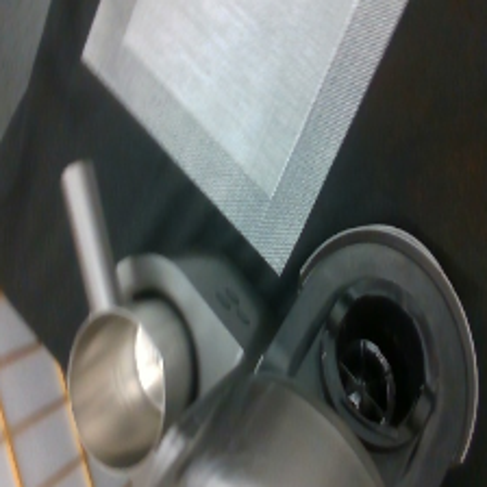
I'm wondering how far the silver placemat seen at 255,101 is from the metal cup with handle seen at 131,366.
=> 23.0 centimeters
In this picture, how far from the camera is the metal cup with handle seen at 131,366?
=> 52.4 centimeters
